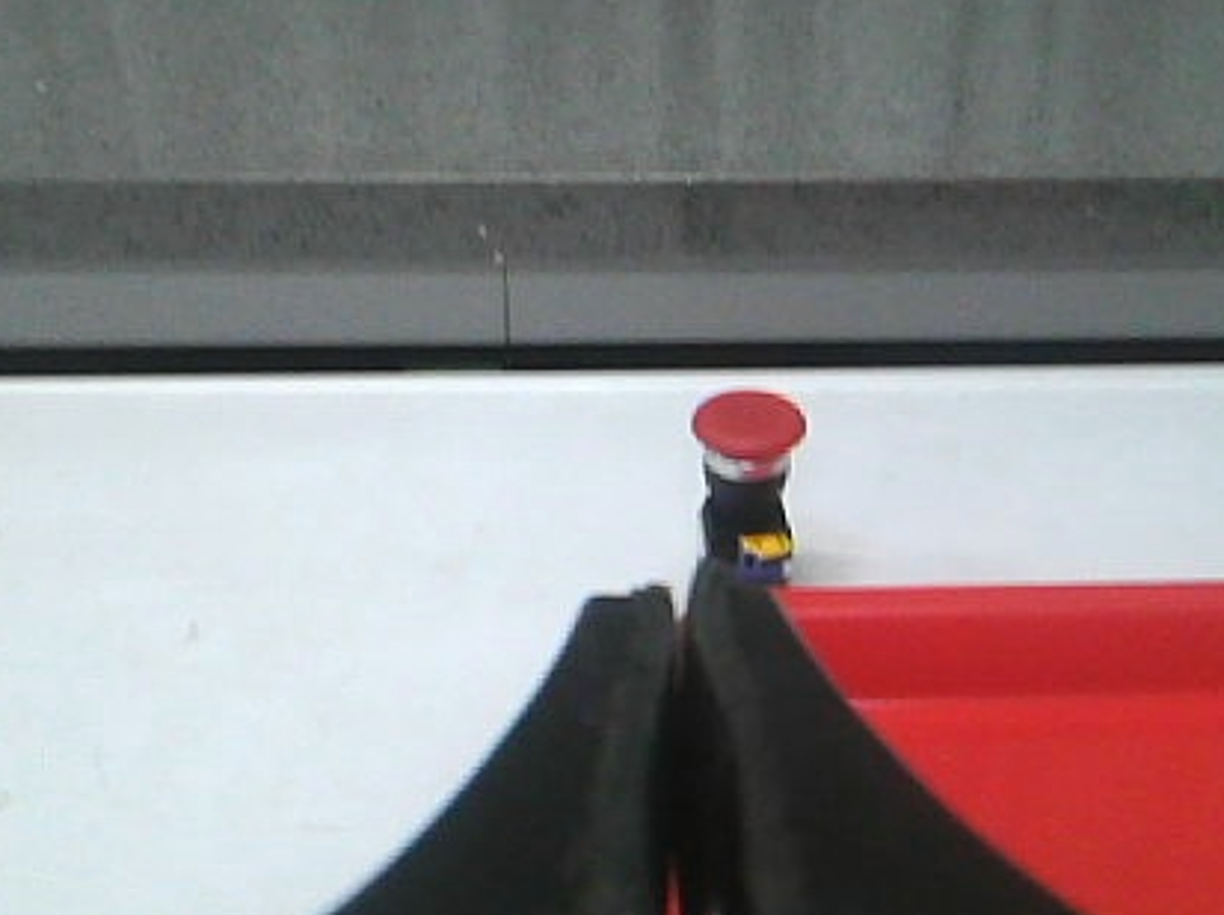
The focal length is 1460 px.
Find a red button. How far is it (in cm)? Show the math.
Position in the image: (754, 427)
Edge pixels: (694, 426), (804, 426)
Size in the image = 804 - 694 = 110 px
Real size ≈ 3.6 cm
Depth = focal length · real size / size in the image = 1460 · 3.6 / 110 = 47.8 cm
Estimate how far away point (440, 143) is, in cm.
63.2
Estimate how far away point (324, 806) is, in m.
0.436
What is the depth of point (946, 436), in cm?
61.3
